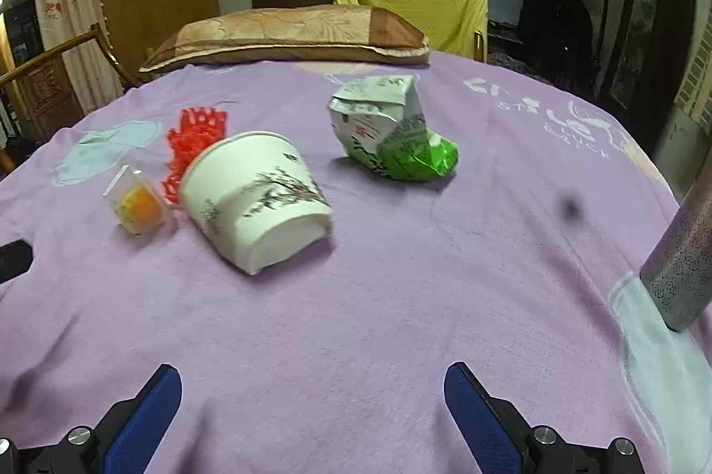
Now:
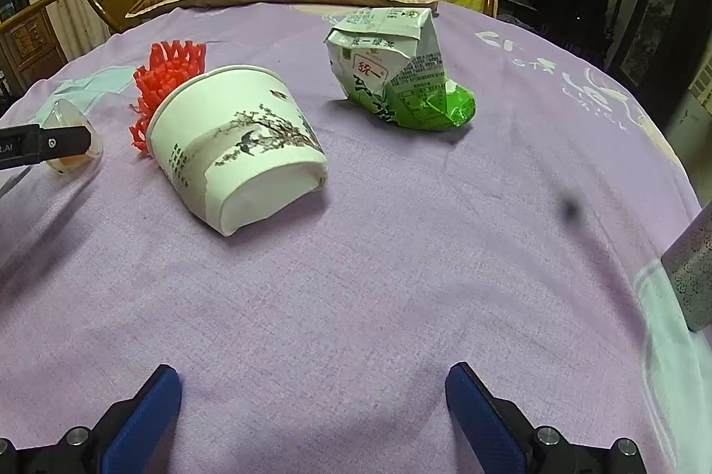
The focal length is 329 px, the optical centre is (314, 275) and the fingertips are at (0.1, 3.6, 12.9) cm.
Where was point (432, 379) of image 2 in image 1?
[423, 382]
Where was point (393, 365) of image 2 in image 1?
[389, 372]
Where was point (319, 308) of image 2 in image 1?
[329, 330]
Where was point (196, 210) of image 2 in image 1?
[226, 254]
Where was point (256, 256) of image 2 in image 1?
[277, 291]
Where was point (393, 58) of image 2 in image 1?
[384, 122]
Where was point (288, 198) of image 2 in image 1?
[301, 244]
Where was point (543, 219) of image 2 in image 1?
[520, 250]
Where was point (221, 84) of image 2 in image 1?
[243, 148]
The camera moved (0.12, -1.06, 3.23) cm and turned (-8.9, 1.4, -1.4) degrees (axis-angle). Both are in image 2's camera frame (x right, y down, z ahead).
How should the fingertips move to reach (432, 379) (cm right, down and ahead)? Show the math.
Same point in image 1: (423, 382)
Lens distortion: small
Without the rotation = (423, 382) rotated by (8.9, -1.4, 1.4) degrees = (408, 330)
Disparity in y = 330 − 379 = -49 px
Pixels from centre = 330 − 275 = 55 px
Depth = (focal length × move down − pixels from centre × move ahead) ÷ disparity = (329 × (-1.06) − 55 × 3.23) ÷ (-49) = (-348.74 − 177.65) ÷ (-49) = -526.39 ÷ (-49) = 10.7 cm
Right of the camera ≈ 4.2 cm
Down from the camera ≈ 3.7 cm
Offset = (right, down, depth) − fingertips = (4.2, 3.7, 10.7) − (0.1, 3.6, 12.9) = (4.1, 0.1, -2.2) cm
Between the fingers? maybe
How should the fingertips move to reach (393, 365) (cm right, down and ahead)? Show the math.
Same point in image 1: (389, 372)
Lens distortion: small
Without the rotation = (389, 372) rotated by (8.9, -1.4, 1.4) degrees = (377, 320)
Disparity in y = 320 − 365 = -45 px
Pixels from centre = 320 − 275 = 45 px
Depth = (focal length × move down − pixels from centre × move ahead) ÷ disparity = (329 × (-1.06) − 45 × 3.23) ÷ (-45) = (-348.74 − 145.35) ÷ (-45) = -494.09 ÷ (-45) = 11.0 cm
Right of the camera ≈ 2.8 cm
Down from the camera ≈ 3.1 cm
Offset = (right, down, depth) − fingertips = (2.8, 3.1, 11.0) − (0.1, 3.6, 12.9) = (2.7, -0.5, -1.9) cm
Between the fingers? maybe
